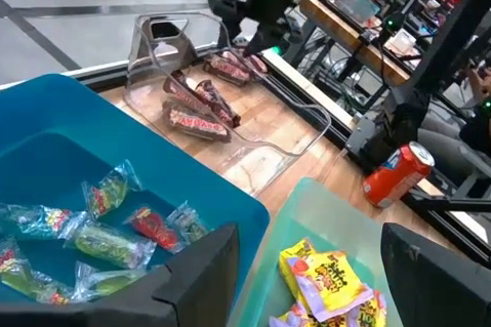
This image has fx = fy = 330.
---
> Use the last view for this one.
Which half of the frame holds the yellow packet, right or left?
Right.
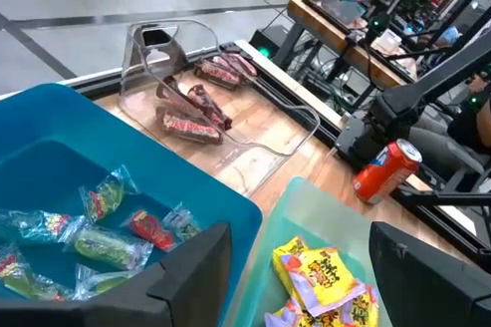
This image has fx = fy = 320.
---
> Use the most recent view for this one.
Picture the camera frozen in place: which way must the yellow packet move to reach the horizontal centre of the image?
Left.
